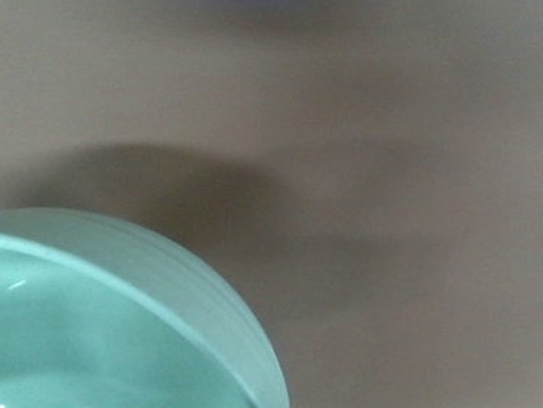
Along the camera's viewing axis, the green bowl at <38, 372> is 18.9 centimeters out.
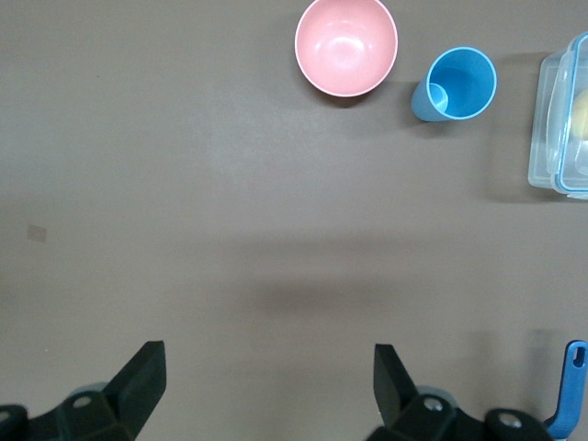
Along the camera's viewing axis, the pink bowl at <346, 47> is 50.3 centimeters out.
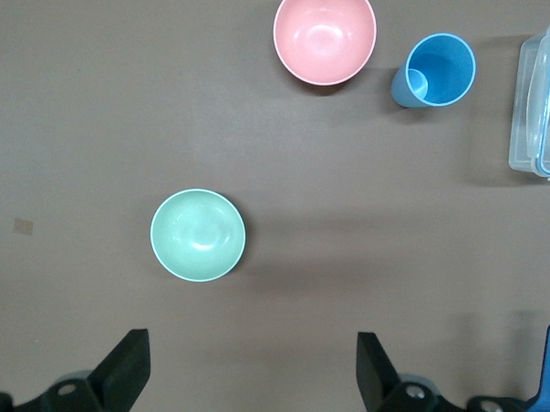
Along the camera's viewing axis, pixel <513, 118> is 52.3 centimeters out.
